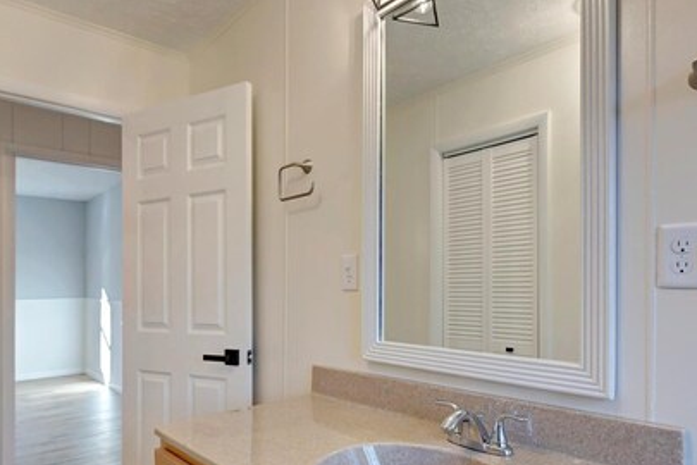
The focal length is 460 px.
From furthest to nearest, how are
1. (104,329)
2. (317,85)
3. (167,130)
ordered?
1. (104,329)
2. (167,130)
3. (317,85)

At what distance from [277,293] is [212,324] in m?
0.32

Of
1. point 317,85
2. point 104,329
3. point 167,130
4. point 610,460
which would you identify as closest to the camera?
point 610,460

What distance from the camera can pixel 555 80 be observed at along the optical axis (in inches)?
41.5

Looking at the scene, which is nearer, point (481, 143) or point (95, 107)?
point (481, 143)

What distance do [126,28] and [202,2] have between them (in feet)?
1.49

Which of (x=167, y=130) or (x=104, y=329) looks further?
(x=104, y=329)

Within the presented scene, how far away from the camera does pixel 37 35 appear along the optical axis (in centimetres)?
213

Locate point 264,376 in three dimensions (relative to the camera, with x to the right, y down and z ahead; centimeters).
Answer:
(-34, 58, 181)

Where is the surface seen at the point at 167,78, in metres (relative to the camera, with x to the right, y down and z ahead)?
(-0.93, -0.78, 2.51)

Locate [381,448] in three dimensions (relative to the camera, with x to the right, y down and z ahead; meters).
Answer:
(0.08, 0.50, 1.02)

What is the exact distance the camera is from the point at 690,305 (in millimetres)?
814

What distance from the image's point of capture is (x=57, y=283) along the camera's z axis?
635 cm

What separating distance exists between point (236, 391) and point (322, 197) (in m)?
0.84

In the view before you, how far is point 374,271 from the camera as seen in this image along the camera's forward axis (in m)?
1.41

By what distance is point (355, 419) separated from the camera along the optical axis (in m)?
1.23

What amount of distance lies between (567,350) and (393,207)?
0.64 m

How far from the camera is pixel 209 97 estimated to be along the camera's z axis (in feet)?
6.55

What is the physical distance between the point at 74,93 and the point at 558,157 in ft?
6.92

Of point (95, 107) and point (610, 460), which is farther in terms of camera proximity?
point (95, 107)

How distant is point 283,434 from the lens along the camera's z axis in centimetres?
110

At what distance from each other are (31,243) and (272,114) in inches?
228

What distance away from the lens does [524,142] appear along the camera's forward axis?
3.64 ft
